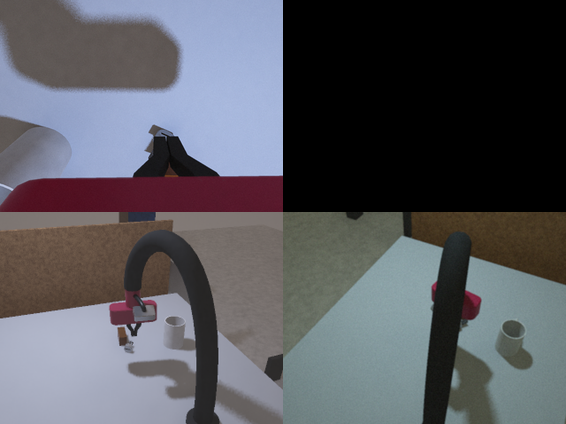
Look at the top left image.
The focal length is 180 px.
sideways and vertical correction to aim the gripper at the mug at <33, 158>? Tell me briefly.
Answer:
Adjust 14.1 centimeters left and 5.6 centimeters down.
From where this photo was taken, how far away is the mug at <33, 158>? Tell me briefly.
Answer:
Depth: 20.7 centimeters.
